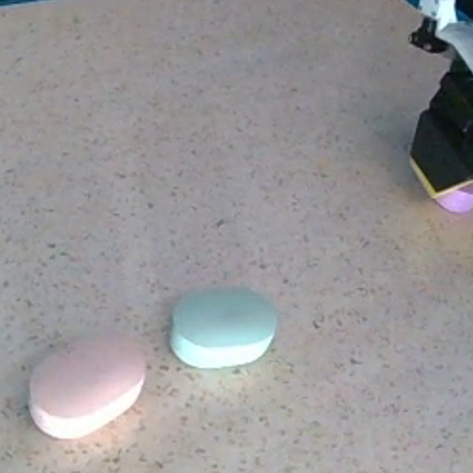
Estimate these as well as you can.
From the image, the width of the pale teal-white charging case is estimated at 6 centimeters.
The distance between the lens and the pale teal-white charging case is 40 centimeters.
